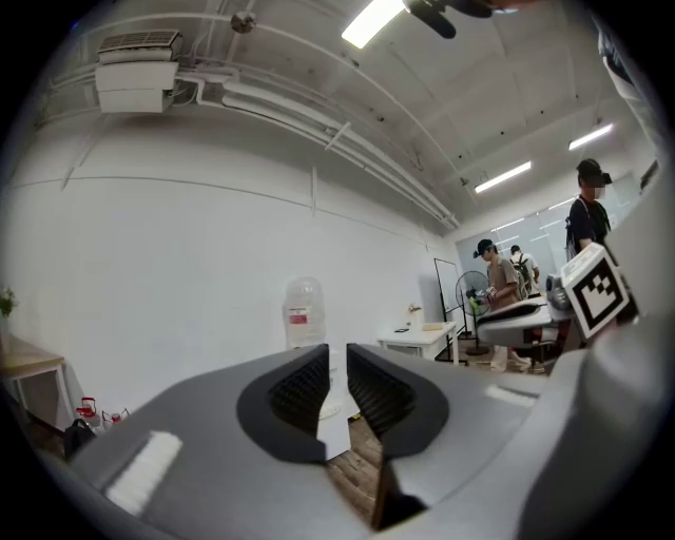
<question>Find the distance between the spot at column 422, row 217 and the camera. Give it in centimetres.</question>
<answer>301.0 centimetres.</answer>
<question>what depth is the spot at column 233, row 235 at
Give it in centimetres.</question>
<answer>Roughly 102.5 centimetres from the viewpoint.</answer>
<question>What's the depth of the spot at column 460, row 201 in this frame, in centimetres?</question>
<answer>Roughly 311.2 centimetres from the viewpoint.</answer>
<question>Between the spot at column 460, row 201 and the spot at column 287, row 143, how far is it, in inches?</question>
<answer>I get 152.4 inches.</answer>
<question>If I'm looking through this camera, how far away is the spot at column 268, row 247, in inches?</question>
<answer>Roughly 45.5 inches from the viewpoint.</answer>
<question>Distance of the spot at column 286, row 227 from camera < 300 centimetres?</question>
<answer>Yep</answer>
